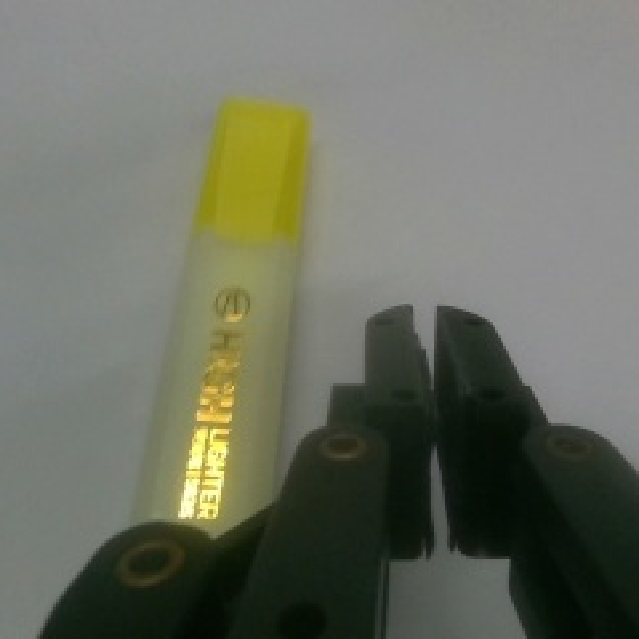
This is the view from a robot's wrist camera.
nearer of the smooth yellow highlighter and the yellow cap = the smooth yellow highlighter
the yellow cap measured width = 0.9 inches
